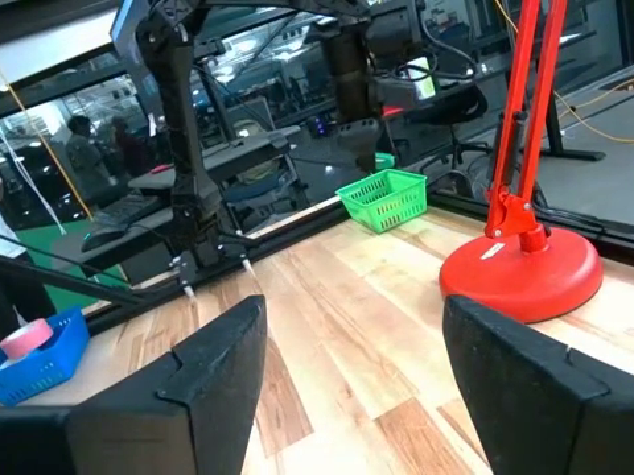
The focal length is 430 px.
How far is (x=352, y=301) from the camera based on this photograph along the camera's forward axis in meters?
0.513

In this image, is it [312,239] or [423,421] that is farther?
[312,239]

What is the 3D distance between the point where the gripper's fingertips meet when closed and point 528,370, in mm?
45

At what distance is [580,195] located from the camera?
243.7 cm

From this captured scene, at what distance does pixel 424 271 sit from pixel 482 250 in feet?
0.268

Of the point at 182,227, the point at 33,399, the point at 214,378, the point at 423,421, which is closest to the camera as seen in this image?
the point at 214,378

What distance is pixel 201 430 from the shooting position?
0.206 ft

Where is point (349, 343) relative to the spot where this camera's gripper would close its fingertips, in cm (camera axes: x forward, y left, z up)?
(32.6, -2.2, -9.0)

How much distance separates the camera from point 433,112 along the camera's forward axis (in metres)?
3.065

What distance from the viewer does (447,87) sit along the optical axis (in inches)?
98.68

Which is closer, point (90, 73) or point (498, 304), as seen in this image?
point (498, 304)

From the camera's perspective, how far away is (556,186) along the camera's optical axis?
266.9 cm

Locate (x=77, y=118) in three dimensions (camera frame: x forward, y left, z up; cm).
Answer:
(319.2, 179.3, 89.4)

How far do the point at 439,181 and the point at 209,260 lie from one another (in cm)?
41.3

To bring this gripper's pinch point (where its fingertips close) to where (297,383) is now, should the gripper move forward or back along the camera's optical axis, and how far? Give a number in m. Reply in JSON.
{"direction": "forward", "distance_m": 0.298}

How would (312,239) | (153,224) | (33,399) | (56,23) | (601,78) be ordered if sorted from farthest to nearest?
(601,78), (56,23), (153,224), (312,239), (33,399)

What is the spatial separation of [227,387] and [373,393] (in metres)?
0.308

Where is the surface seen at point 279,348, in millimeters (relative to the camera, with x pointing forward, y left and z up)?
(475, 42, -124)

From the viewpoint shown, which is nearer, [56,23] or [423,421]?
[423,421]

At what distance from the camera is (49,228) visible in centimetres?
331.0

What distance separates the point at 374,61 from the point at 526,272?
1.118 feet

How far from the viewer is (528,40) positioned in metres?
0.356

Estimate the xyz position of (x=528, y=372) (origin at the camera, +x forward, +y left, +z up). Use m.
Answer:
(0.070, -0.035, -0.023)

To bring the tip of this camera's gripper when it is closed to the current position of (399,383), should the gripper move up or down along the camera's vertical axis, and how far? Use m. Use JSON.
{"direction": "down", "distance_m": 0.104}

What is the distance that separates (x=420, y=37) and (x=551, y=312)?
370 millimetres

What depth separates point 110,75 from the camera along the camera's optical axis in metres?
3.175

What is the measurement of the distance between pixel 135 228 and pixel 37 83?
8.794 feet
